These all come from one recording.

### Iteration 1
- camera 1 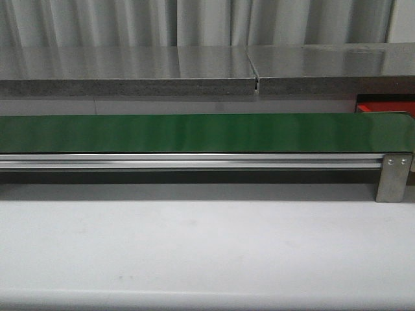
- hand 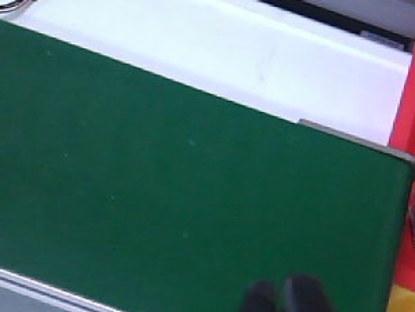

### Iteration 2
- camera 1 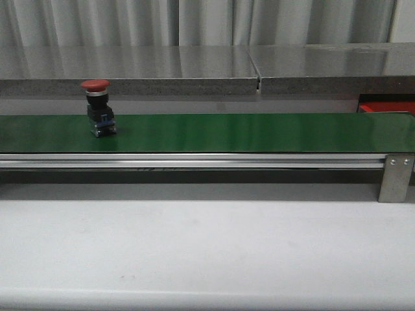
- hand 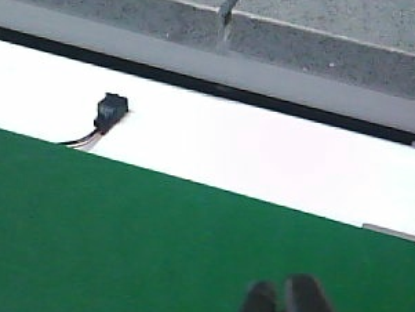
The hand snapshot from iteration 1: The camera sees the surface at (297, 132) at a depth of 41.0 cm.
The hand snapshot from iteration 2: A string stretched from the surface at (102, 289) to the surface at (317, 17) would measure 29.6 cm.
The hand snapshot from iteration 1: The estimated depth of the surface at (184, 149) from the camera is 39.5 cm.
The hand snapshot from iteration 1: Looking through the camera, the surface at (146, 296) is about 34.1 cm away.
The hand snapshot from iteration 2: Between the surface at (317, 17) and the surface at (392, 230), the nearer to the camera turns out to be the surface at (392, 230).
